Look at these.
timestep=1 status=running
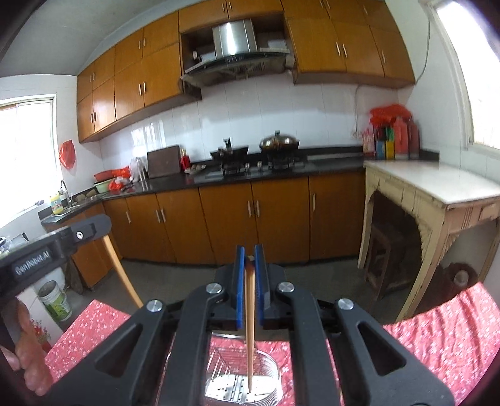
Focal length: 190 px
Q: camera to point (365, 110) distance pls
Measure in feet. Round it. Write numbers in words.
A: Five feet
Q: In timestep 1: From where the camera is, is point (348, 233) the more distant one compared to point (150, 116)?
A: No
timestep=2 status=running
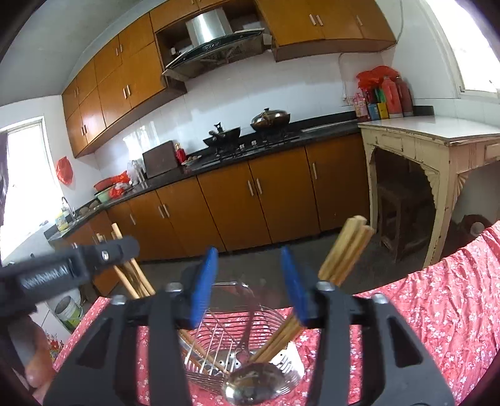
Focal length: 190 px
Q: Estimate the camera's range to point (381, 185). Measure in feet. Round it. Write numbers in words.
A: Three feet
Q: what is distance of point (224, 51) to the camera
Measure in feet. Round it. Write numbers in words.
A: Four feet
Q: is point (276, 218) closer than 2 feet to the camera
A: No
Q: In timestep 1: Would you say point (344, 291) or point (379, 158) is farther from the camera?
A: Point (379, 158)
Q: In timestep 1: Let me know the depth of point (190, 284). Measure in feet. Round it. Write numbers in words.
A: Four feet
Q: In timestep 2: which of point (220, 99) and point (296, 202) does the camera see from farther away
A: Point (220, 99)
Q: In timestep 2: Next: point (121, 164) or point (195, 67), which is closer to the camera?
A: Point (195, 67)
